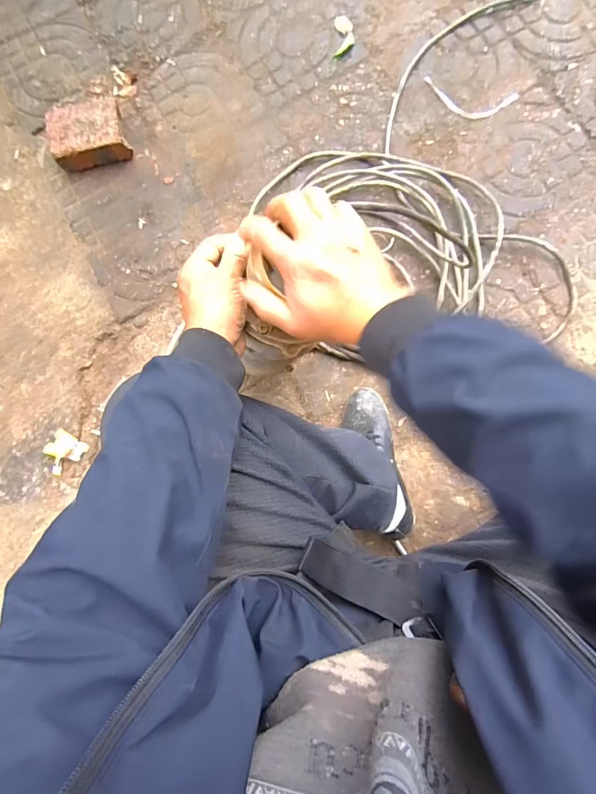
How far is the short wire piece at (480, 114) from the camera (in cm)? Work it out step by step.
Endpoints: (423, 79), (519, 98)
Actual span ≈ 20.1 cm
Apparent span = √((519 − 423)² + (98 − 79)²) = 98 px
Focal length ≈ 400 px
Distance from the camera = focal length × actual span / apparent span = 400 × 20.1 / 98 = 82.0 cm
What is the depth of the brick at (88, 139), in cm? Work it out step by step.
Endpoints: (48, 145), (121, 126)
Actual span ≈ 15.9 cm
Apparent span = √((121 − 48)² + (145 − 126)²) = 75 px
Distance from the camera = focal length × actual span / apparent span = 400 × 15.9 / 75 = 84.8 cm
